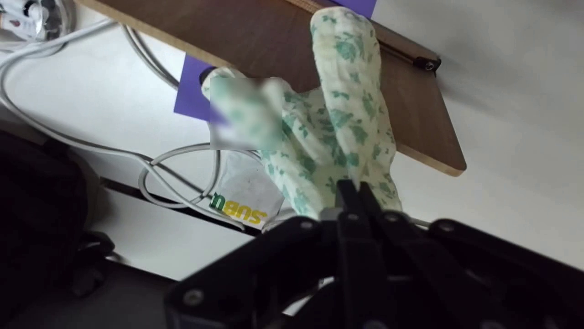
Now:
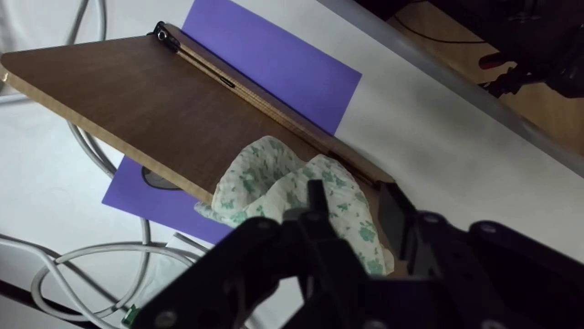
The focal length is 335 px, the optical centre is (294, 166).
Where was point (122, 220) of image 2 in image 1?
[193, 125]
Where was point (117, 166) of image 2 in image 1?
[178, 79]
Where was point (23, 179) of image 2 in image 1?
[111, 100]
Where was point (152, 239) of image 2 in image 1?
[220, 137]
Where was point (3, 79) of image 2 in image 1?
[76, 0]
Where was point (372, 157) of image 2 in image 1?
[411, 35]
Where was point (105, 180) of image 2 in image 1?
[172, 93]
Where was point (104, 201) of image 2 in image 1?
[175, 111]
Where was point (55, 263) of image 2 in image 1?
[151, 165]
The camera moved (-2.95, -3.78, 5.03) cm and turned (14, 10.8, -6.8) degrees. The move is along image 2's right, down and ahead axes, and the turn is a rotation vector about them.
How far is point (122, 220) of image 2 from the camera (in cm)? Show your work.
In image 1: (193, 125)
Lens distortion: small
Corrected for the turn = (193, 125) rotated by (-14, -10.8, 6.8) degrees = (121, 191)
Parallax in y = 191 − 220 = -29 px
Pixels from centre = 191 − 166 = 25 px
Depth = (focal length × move down − pixels from centre × move ahead) ÷ parallax = (335 × (-3.78) − 25 × 5.03) ÷ (-29) = (-1266.3 − 125.75) ÷ (-29) = -1392.05 ÷ (-29) = 48.0 cm
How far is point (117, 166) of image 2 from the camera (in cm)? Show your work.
In image 1: (178, 79)
Lens distortion: small
Corrected for the turn = (178, 79) rotated by (-14, -10.8, 6.8) degrees = (115, 142)
Parallax in y = 142 − 166 = -24 px
Pixels from centre = 142 − 166 = -24 px
Depth = (focal length × move down − pixels from centre × move ahead) ÷ parallax = (335 × (-3.78) − (-24) × 5.03) ÷ (-24) = (-1266.3 − (-120.72)) ÷ (-24) = -1145.58 ÷ (-24) = 47.7 cm
